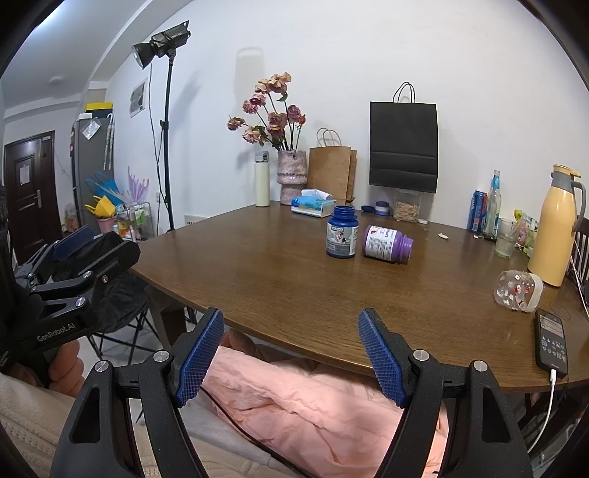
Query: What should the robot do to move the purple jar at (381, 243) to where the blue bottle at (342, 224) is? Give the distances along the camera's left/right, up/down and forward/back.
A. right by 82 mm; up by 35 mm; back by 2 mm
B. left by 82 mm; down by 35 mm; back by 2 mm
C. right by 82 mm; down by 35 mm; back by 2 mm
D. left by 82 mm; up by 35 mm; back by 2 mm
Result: D
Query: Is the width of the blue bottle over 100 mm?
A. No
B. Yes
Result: A
